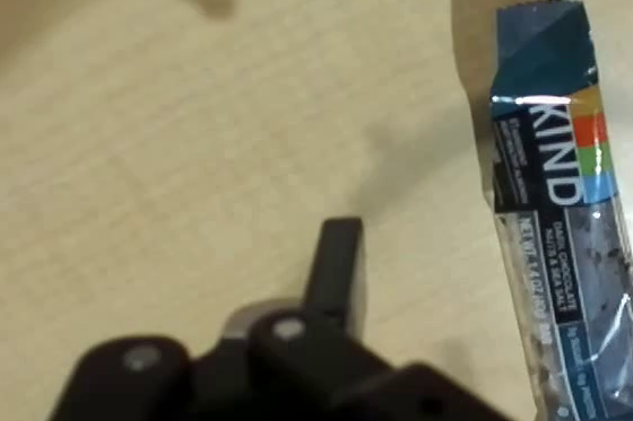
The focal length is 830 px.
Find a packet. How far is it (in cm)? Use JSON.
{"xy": [563, 246], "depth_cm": 26.1}
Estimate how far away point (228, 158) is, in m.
0.269
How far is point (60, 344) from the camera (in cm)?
28.5
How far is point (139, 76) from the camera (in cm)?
26.1
